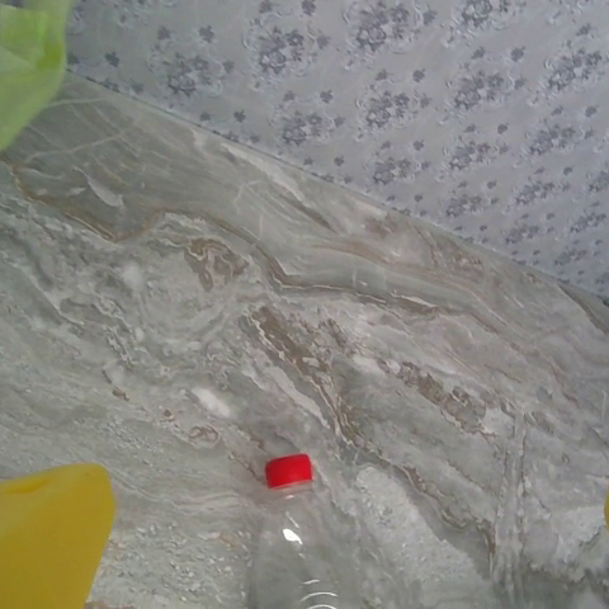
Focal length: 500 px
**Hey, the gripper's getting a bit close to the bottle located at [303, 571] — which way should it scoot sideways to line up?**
Left

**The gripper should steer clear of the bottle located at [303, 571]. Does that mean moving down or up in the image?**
Up

